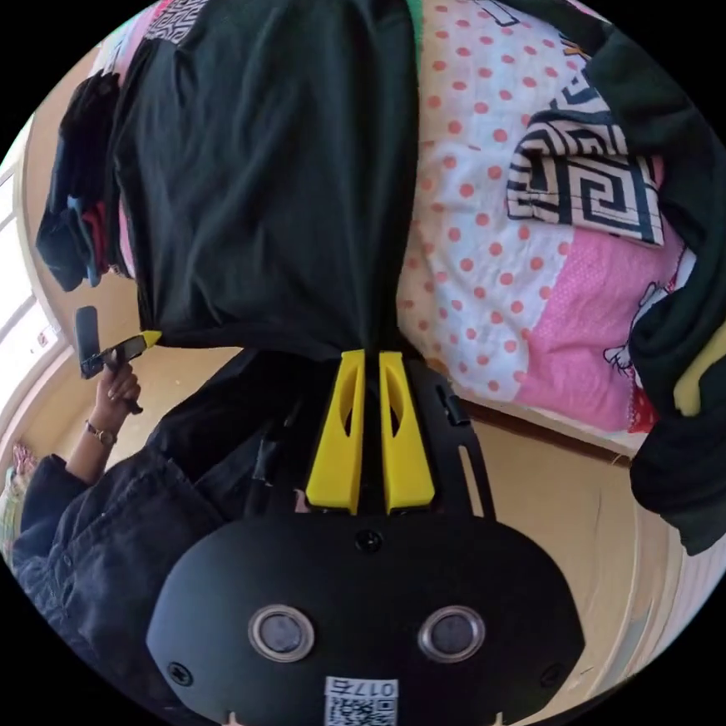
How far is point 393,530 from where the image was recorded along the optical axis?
0.04 m

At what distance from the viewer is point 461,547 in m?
0.04

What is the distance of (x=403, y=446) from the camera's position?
7.2 centimetres

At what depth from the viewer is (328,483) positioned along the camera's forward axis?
0.06m

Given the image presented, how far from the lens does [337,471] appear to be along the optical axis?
6.5 centimetres

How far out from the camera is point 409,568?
3.8 cm

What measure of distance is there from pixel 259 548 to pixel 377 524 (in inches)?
1.14

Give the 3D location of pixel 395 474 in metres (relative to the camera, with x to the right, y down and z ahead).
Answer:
(0.010, 0.033, 0.064)

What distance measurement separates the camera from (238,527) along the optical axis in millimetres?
45

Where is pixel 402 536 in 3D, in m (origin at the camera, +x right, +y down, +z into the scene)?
(0.009, 0.040, 0.044)

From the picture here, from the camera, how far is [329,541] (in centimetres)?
4.4

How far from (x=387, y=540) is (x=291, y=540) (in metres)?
0.02

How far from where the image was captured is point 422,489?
60 mm

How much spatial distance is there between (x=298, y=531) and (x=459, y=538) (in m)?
0.04

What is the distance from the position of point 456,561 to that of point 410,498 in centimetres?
2.2

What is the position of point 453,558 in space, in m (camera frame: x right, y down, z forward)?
(0.020, 0.044, 0.039)
